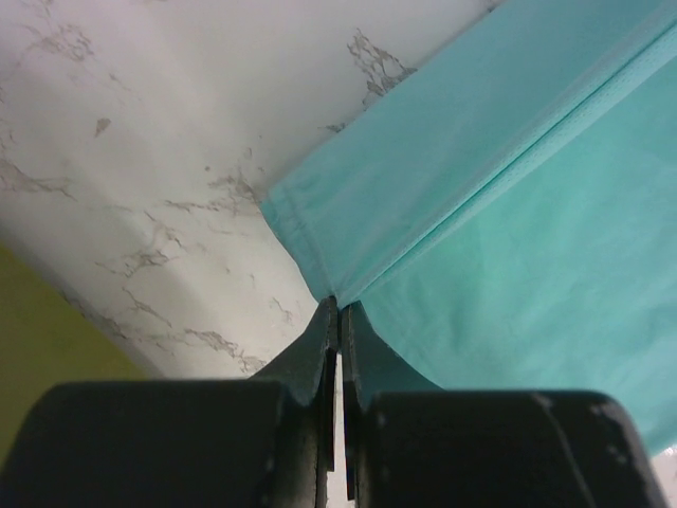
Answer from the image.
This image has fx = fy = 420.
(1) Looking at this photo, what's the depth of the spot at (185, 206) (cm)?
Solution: 24.6 centimetres
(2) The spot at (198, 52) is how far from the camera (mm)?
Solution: 226 millimetres
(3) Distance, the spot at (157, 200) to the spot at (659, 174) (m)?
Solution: 0.305 metres
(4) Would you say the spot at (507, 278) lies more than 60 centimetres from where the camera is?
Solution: Nope
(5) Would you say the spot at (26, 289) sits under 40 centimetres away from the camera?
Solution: Yep
